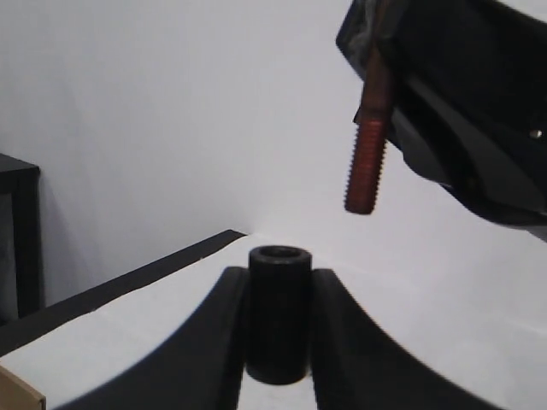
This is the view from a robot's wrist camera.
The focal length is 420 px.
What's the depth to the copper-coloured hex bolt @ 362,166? Approximately 0.117 m.
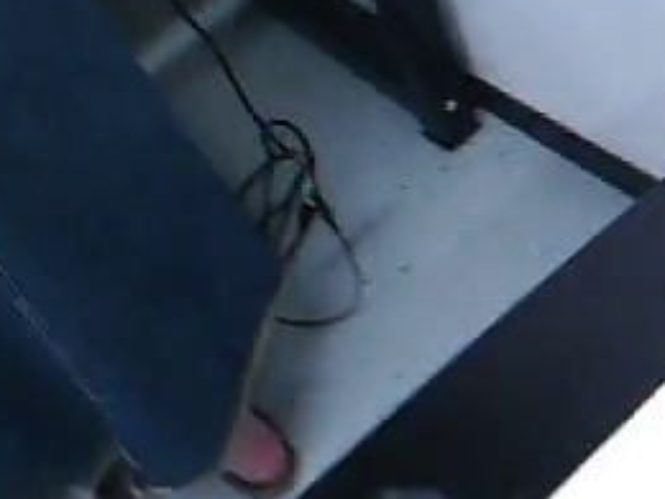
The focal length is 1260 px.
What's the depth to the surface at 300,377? Approximately 1.353 m.
